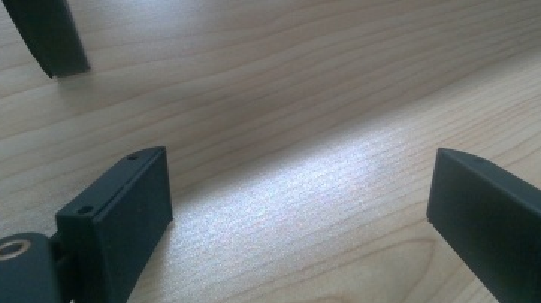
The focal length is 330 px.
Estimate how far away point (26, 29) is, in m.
0.102
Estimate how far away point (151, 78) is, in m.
0.133
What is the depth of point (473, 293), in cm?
10.7
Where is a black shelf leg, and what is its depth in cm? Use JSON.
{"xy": [38, 15], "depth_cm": 10.1}
